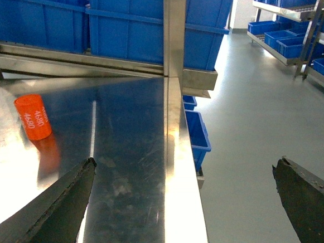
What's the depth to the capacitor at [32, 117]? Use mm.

429 millimeters

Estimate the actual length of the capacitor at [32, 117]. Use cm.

9.4 centimeters

